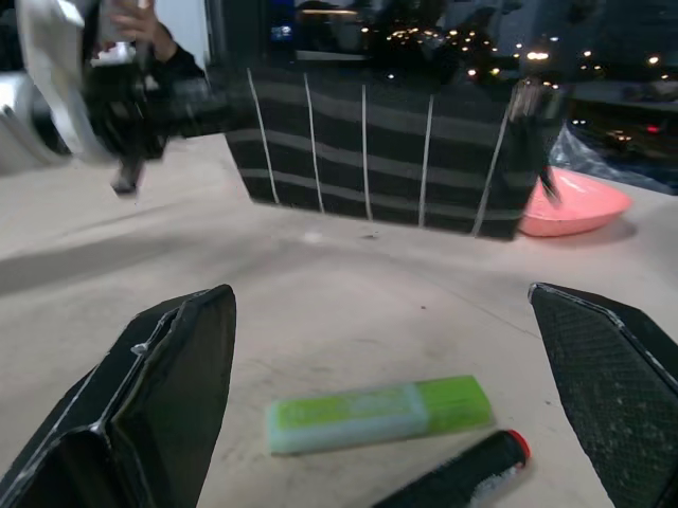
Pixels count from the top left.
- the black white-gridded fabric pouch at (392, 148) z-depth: 9.9 in.
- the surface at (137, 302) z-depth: 11.7 in.
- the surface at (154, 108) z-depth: 10.2 in.
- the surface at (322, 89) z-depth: 9.5 in.
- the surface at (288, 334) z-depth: 10.6 in.
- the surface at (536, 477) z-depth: 7.1 in.
